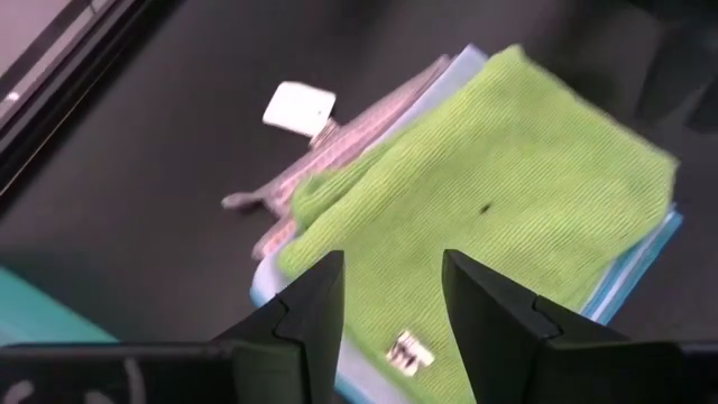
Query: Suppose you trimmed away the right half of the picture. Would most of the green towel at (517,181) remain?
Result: no
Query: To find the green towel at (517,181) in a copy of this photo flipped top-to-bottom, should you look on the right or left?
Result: right
